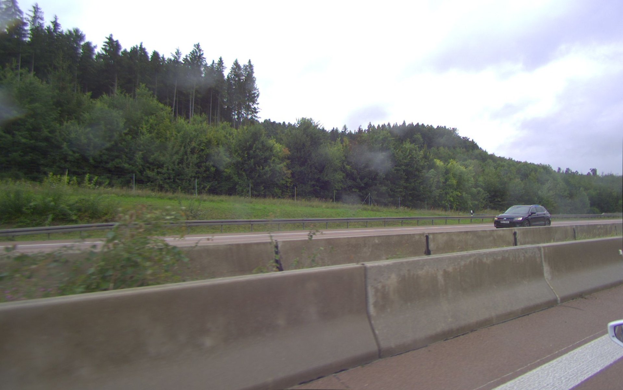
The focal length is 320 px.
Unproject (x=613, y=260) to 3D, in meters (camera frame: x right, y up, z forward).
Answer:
(6.04, -1.22, 6.44)

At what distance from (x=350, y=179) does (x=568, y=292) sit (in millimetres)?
36721

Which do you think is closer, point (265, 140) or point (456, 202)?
point (265, 140)

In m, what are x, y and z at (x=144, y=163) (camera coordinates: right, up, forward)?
(-16.40, 3.17, 31.00)

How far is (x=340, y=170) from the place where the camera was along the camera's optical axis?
42435mm

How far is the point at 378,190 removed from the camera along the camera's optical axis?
47.1m

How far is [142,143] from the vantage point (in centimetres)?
3081

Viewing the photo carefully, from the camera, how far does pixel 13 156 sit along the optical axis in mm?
26209

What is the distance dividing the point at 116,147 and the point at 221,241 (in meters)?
25.3

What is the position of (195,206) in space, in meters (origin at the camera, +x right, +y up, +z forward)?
(-9.55, -0.74, 25.82)

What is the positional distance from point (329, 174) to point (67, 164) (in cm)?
2597

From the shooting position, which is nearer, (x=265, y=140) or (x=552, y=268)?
(x=552, y=268)

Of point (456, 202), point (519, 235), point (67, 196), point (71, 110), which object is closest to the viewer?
point (519, 235)

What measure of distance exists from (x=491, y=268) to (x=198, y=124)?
35.6 m

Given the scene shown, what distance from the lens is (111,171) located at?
34.9m

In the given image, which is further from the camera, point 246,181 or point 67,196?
point 246,181

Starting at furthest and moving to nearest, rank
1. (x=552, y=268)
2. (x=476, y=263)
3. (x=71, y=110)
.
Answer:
1. (x=71, y=110)
2. (x=552, y=268)
3. (x=476, y=263)

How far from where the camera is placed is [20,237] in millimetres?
14912

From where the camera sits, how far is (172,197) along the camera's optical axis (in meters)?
27.7

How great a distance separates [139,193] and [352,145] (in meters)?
26.9

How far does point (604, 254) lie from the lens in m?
6.23

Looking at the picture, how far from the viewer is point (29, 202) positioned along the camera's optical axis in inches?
762

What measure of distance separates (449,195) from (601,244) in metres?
50.1
